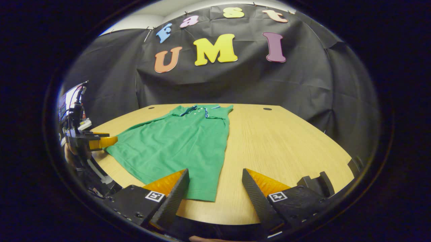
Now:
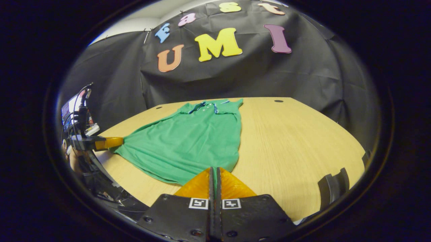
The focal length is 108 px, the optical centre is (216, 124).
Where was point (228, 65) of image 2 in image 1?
[222, 71]
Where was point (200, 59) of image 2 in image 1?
[196, 63]
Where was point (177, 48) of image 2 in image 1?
[175, 50]
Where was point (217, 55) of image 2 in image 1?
[212, 60]
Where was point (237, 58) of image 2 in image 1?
[231, 64]
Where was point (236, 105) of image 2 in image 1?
[226, 111]
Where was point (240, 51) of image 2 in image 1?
[235, 58]
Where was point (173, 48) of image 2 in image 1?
[172, 50]
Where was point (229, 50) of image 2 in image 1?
[225, 56]
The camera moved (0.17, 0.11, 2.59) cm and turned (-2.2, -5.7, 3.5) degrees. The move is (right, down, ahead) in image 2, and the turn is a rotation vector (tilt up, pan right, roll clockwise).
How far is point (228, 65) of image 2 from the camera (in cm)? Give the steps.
In image 1: (222, 71)
Lens distortion: too large to triangulate
Depth ≈ 65.3 cm
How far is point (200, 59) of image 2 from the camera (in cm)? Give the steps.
In image 1: (196, 63)
Lens distortion: too large to triangulate
Depth ≈ 69.2 cm
